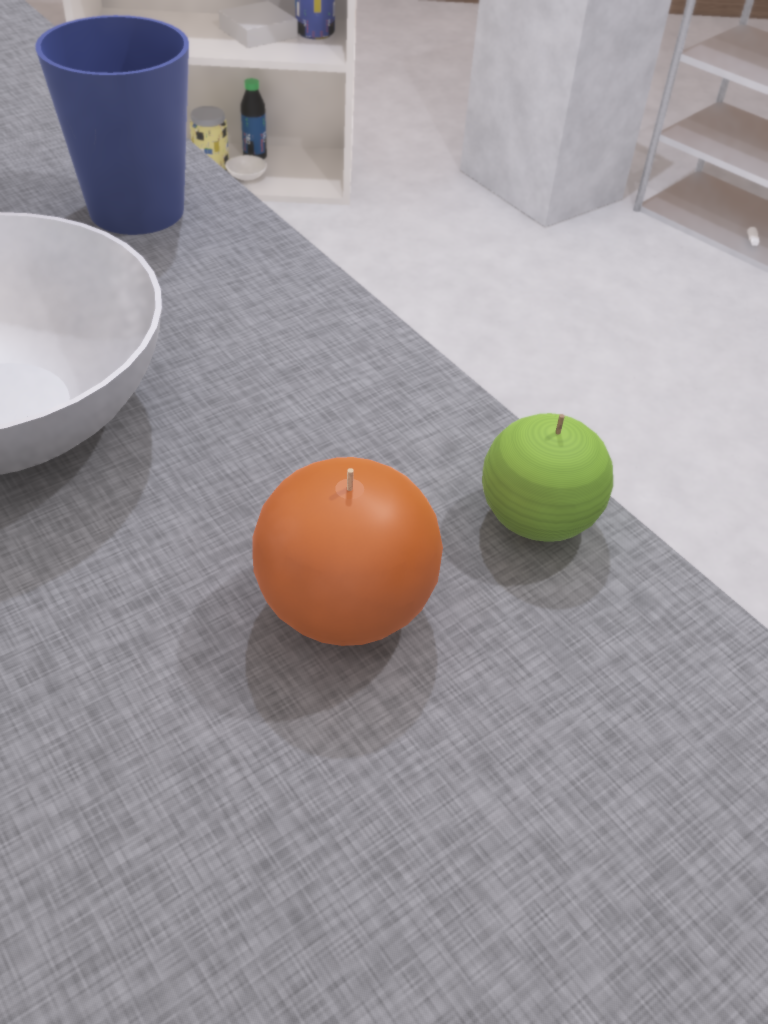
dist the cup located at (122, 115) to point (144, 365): 0.203 metres
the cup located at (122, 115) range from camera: 0.585 metres
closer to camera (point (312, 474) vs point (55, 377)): Point (312, 474)
